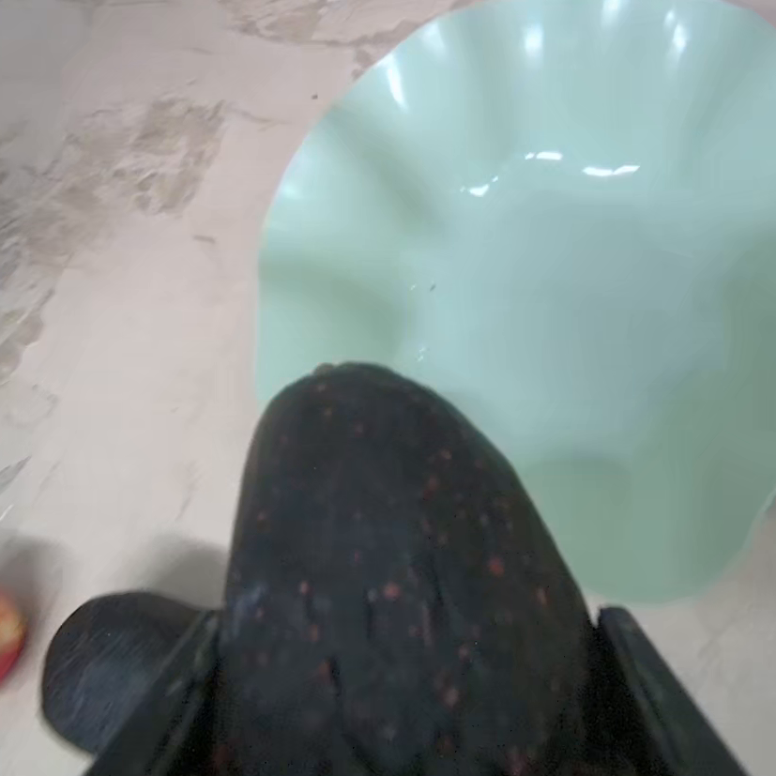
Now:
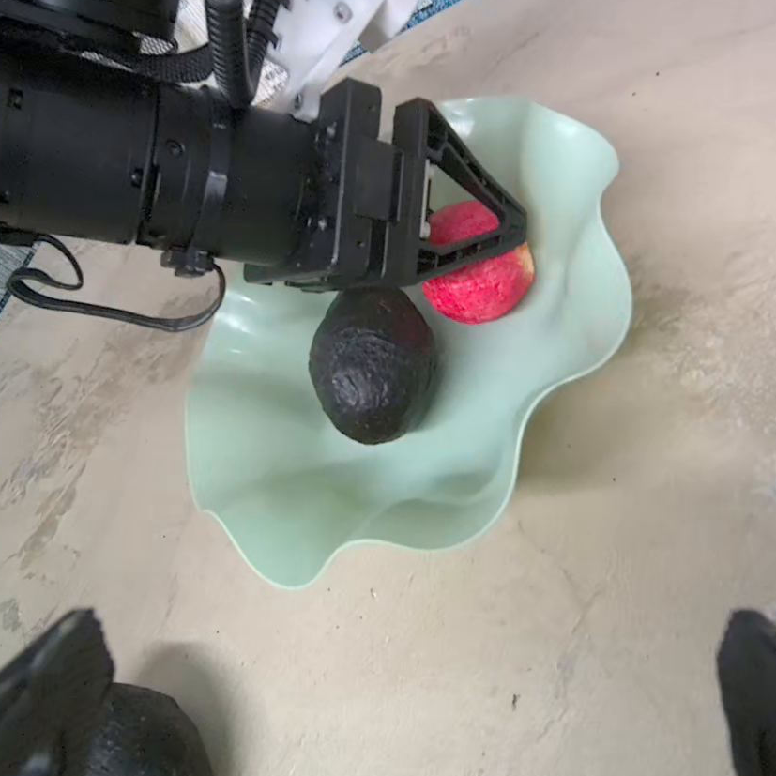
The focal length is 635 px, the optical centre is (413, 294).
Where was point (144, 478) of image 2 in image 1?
[141, 329]
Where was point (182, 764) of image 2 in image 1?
hidden
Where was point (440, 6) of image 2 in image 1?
out of view
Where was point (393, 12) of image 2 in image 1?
moved
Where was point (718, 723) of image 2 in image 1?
out of view
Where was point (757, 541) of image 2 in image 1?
out of view
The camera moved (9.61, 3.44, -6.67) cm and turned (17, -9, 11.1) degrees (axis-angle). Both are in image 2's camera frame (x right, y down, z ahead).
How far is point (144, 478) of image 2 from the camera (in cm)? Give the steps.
Match in image 1: (141, 329)
Lens distortion: small, but non-square pixels can throw off triangulation
Estimated depth ≈ 41.9 cm
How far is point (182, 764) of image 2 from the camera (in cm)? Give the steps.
Match in image 1: hidden, so can't triangulate
Estimated depth ≈ 25.0 cm
